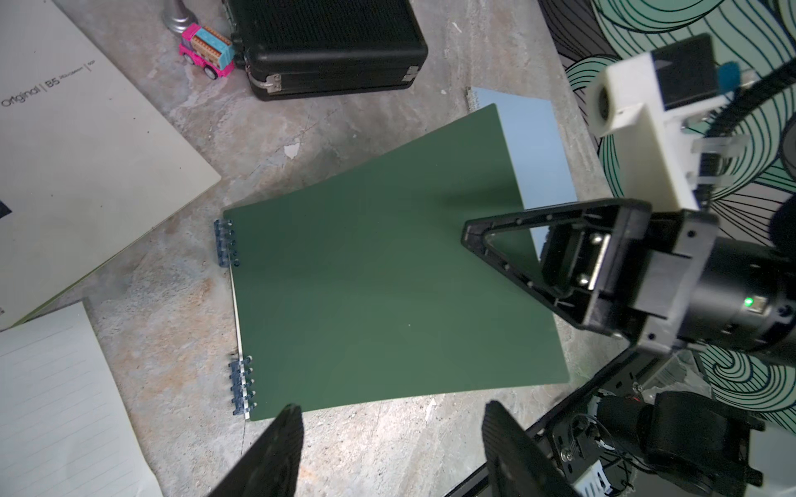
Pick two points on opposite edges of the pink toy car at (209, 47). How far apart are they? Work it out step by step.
Real size ≈ 3.8 cm
Edges: (197, 65), (220, 34)
Apparent size = √((220 - 197)² + (65 - 34)²) = 39 px
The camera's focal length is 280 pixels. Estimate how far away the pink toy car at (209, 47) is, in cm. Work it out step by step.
Depth = focal length × real size / apparent size = 280 × 3.8 / 39 = 27.3 cm
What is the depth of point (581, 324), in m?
0.148
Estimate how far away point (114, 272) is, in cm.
24.1
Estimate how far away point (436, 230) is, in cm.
20.2
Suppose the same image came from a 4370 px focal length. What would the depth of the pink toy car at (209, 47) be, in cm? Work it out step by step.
Depth = focal length × real size / apparent size = 4370 × 3.8 / 39 = 425.8 cm
